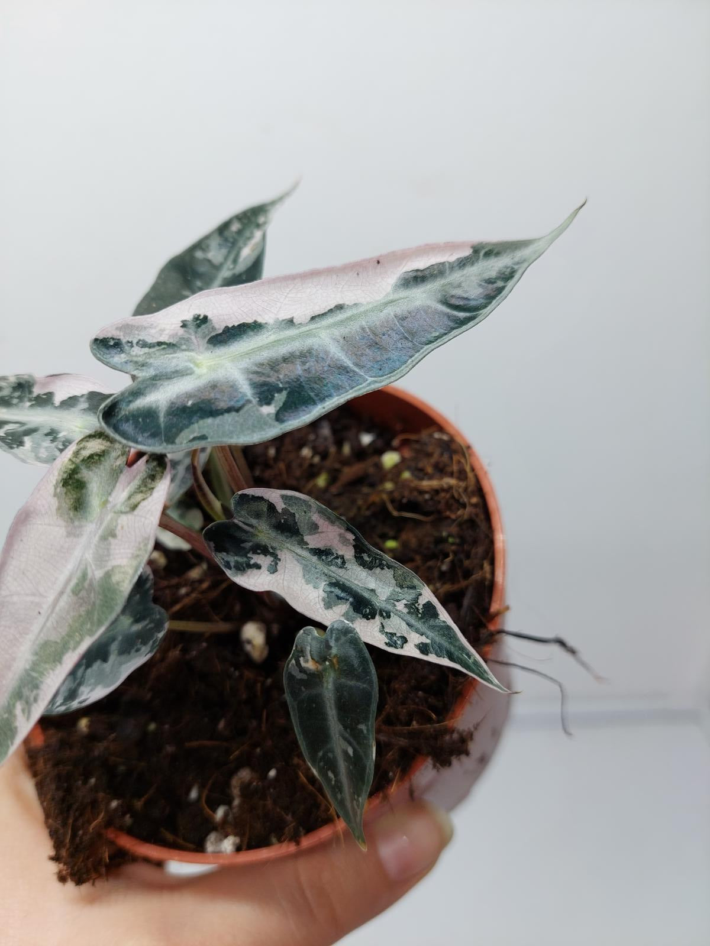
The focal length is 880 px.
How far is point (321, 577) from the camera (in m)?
0.170
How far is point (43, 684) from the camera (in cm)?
14.3
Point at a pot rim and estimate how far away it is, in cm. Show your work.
Location: (454, 714)
Opposite edges: (220, 862), (485, 468)
Span in the image = sqrt((485 - 220)^2 + (862 - 468)^2) = 475 px
Actual span ≈ 11.1 cm
Depth = focal length * actual span / span in the image = 880 * 11.1 / 475 = 20.6 cm
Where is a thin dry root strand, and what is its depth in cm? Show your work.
Location: (558, 644)
Opposite edges: (495, 631), (607, 681)
Span in the image = sqrt((607 - 495)^2 + (681 - 631)^2) = 123 px
Actual span ≈ 3.0 cm
Depth = focal length * actual span / span in the image = 880 * 3.0 / 123 = 21.5 cm
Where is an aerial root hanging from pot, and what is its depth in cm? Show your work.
Location: (546, 676)
Opposite edges: (501, 628), (605, 682)
Span in the image = sqrt((605 - 501)^2 + (682 - 628)^2) = 117 px
Actual span ≈ 2.9 cm
Depth = focal length * actual span / span in the image = 880 * 2.9 / 117 = 21.8 cm
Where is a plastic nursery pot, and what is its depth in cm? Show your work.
Location: (463, 712)
Opposite edges: (307, 849), (486, 470)
Span in the image = sqrt((486 - 307)^2 + (849 - 470)^2) = 419 px
Actual span ≈ 10.6 cm
Depth = focal length * actual span / span in the image = 880 * 10.6 / 419 = 22.3 cm
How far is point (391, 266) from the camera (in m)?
0.153
